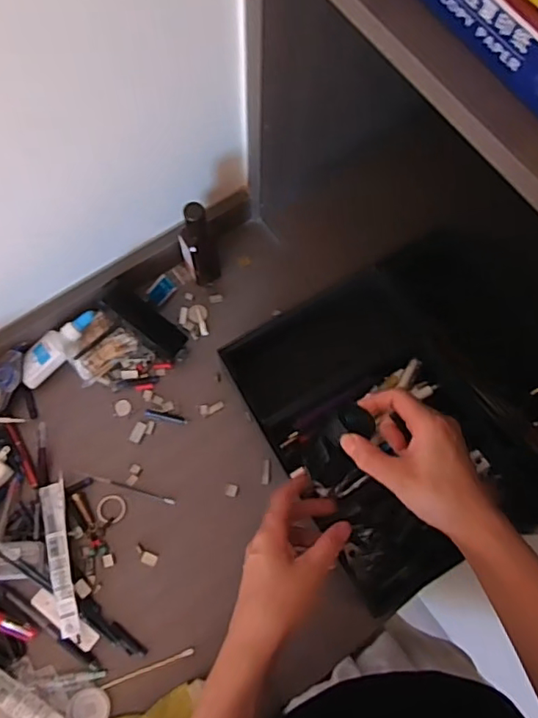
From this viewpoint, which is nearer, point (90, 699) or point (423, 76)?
point (423, 76)

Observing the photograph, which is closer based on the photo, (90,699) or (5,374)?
(90,699)

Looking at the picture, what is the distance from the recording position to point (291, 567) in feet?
1.425

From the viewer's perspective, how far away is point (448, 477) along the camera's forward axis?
0.405m

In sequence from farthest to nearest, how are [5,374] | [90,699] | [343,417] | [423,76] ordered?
[5,374] → [90,699] → [343,417] → [423,76]

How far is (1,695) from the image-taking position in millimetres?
546

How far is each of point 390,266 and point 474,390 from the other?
163mm

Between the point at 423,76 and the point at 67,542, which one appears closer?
the point at 423,76

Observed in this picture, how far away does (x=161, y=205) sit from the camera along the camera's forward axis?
0.657 meters

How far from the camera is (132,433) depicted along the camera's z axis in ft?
2.112

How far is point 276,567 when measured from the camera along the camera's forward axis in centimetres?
43.3

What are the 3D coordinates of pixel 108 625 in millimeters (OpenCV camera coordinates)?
(-165, 275, 585)

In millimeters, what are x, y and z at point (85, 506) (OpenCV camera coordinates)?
(-199, 161, 617)

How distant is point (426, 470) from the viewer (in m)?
0.409

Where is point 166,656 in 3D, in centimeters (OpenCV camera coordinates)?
(-10.4, 30.5, 57.8)

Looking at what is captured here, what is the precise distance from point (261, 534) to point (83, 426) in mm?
295

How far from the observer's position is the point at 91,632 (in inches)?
22.66

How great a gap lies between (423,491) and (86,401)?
412 mm

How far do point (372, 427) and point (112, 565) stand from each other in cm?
33.6

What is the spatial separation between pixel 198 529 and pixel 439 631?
0.831 m

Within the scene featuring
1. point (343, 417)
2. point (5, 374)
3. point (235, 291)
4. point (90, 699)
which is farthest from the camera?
point (235, 291)

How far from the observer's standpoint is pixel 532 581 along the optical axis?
0.384 meters

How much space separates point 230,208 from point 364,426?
368 millimetres
